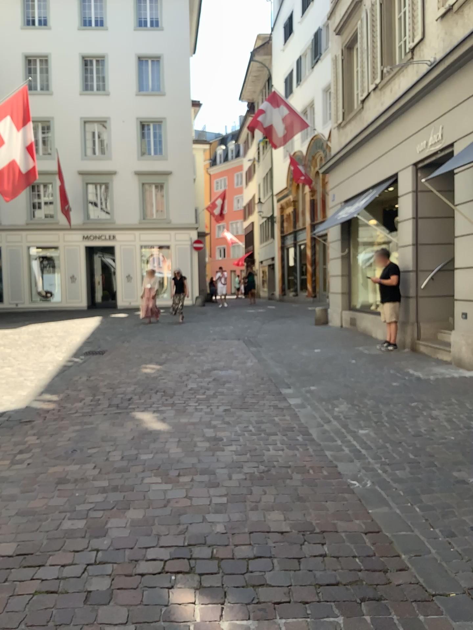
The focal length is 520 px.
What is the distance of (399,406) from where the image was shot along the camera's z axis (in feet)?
15.9

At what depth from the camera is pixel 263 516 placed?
278cm

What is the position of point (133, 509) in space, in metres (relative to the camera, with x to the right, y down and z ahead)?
(-0.57, 1.07, 2.86)

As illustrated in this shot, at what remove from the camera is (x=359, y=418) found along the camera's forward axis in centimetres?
457

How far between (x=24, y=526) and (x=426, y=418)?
3235 millimetres

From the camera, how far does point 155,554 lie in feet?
7.91

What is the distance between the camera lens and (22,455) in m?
3.81

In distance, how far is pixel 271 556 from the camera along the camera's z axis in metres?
2.40

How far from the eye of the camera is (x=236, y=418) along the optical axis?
15.2 feet

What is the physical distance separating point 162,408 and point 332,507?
2.38 metres

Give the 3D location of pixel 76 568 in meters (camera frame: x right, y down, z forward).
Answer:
(-0.70, 1.12, 2.30)

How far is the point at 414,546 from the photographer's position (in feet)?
8.23

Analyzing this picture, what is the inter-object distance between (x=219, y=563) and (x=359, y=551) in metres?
0.66

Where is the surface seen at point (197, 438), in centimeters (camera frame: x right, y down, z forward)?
(-31, 97, 409)

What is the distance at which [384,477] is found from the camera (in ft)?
11.0
